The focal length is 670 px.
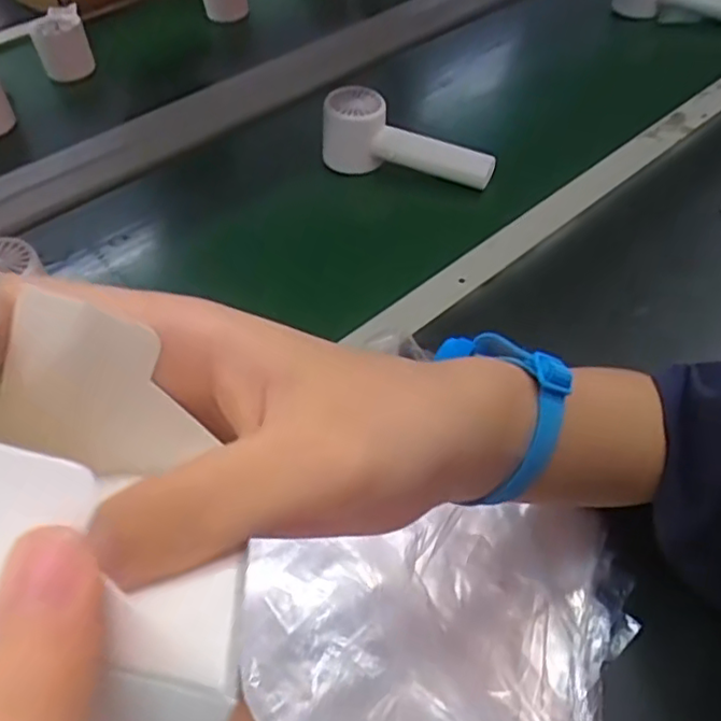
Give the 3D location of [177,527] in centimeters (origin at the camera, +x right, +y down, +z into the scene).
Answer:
(-3.4, 3.1, 12.5)

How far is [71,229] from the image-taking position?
0.557 metres

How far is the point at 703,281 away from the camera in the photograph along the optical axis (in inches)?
20.32

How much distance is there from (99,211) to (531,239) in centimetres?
36.1

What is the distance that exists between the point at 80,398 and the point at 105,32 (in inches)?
33.97

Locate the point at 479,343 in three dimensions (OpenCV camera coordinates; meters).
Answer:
(0.043, -0.006, 0.242)

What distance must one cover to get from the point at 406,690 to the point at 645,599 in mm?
141

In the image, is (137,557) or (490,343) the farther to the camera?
(490,343)

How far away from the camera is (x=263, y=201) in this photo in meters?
0.647

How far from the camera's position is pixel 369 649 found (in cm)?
30.9

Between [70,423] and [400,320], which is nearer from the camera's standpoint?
[70,423]

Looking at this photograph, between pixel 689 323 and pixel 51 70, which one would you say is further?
pixel 51 70

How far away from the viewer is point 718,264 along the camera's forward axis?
0.522m

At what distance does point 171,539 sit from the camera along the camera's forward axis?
125mm

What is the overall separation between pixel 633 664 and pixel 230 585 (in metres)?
0.288

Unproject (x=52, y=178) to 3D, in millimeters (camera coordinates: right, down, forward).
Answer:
(-301, -178, 656)

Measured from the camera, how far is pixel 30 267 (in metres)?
0.476

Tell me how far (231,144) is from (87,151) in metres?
0.170

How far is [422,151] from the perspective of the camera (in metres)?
0.580

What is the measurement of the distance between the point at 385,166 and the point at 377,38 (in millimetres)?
554

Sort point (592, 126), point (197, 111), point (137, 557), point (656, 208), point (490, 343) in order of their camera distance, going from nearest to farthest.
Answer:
point (137, 557)
point (490, 343)
point (656, 208)
point (197, 111)
point (592, 126)

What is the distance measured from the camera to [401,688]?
30.1 cm

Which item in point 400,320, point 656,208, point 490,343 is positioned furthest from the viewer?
point 656,208
